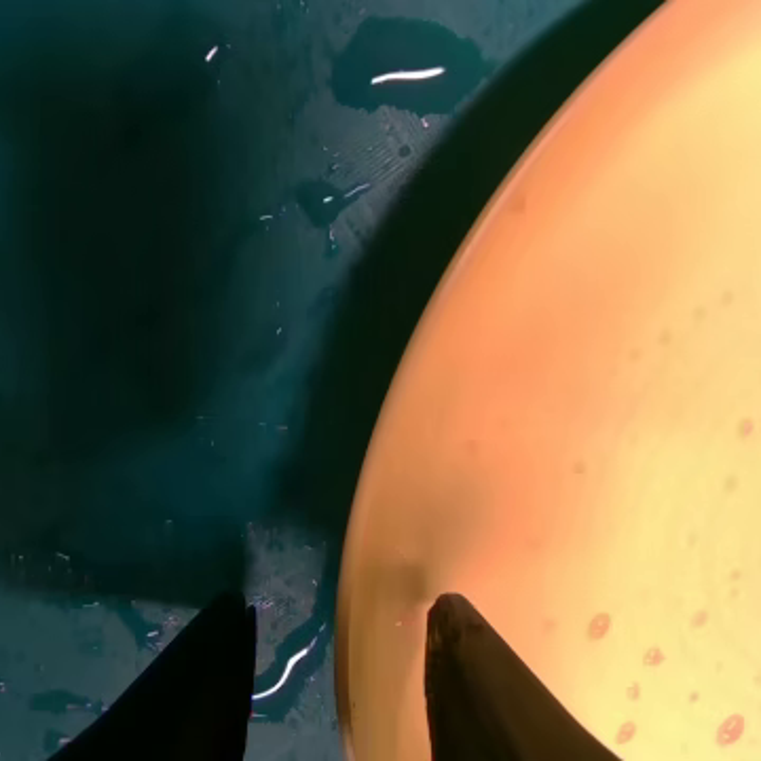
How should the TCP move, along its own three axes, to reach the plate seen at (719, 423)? right by 58 mm; up by 21 mm; forward by 20 mm
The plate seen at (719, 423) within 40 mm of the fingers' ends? no
